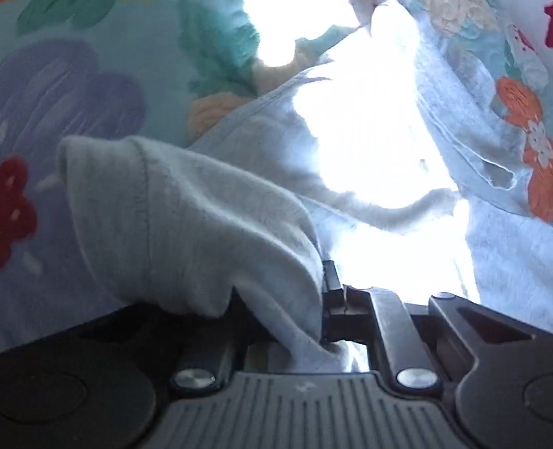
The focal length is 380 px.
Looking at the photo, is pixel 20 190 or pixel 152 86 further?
pixel 152 86

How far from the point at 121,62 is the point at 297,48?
0.108 meters

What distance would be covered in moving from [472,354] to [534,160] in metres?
0.364

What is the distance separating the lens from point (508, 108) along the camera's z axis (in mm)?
335

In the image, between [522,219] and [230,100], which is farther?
[522,219]

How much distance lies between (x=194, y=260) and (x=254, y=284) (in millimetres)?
16

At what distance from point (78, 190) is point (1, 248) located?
6.0cm

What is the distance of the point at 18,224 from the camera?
0.375 feet

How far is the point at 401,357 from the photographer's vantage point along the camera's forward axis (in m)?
0.068

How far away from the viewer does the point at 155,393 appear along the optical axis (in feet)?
0.195

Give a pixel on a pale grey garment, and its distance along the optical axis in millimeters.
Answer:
(207, 232), 87 millimeters

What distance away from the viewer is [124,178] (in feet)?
0.271

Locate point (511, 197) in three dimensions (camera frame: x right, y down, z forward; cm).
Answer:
(20.2, -1.9, 28.4)

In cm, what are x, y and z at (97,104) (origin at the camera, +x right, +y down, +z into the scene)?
(-7.6, -4.8, 14.1)

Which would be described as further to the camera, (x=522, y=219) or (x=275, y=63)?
(x=522, y=219)

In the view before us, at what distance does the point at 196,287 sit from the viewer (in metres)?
0.086

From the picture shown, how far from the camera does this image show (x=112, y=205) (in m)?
0.083

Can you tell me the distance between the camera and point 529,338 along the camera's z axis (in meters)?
0.067
